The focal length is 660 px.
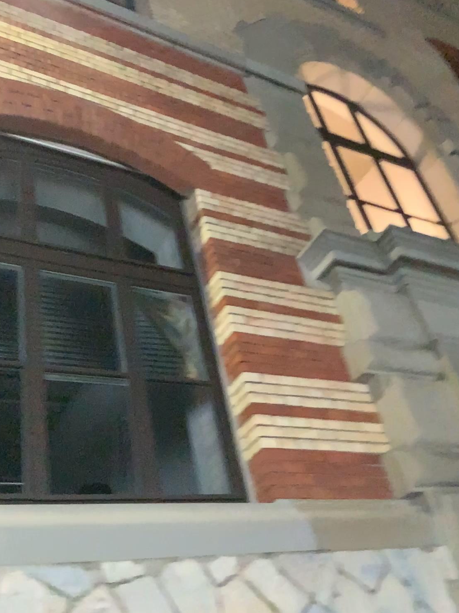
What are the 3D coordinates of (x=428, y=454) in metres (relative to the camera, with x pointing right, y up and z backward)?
(1.21, -0.90, -4.04)

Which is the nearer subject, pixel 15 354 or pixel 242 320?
pixel 15 354

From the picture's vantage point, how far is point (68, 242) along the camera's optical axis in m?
4.18

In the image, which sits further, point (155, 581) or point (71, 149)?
point (71, 149)

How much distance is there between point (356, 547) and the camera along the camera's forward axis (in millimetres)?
3394

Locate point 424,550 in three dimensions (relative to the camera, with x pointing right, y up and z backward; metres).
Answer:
(1.05, -1.31, -3.57)

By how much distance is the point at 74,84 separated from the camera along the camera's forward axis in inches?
190

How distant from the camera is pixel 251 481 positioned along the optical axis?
3561 mm

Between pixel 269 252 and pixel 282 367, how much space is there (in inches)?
39.9

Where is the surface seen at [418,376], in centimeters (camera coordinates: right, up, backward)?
(127, -47, -444)

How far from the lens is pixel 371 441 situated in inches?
159

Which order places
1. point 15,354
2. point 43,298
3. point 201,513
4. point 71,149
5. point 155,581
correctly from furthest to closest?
point 71,149 > point 43,298 > point 15,354 > point 201,513 > point 155,581

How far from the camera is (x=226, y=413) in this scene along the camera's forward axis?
381 centimetres

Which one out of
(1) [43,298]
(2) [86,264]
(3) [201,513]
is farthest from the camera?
(2) [86,264]

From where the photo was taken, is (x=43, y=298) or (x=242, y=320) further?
(x=242, y=320)

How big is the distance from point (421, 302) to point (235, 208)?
60.6 inches

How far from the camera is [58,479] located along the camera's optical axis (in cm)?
337

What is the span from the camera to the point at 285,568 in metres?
3.10

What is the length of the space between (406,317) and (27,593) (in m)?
3.21

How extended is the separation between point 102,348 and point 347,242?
1.99 m

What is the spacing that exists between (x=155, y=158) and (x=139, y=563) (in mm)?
2935

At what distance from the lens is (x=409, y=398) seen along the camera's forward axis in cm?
429

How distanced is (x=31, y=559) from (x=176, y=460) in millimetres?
1677
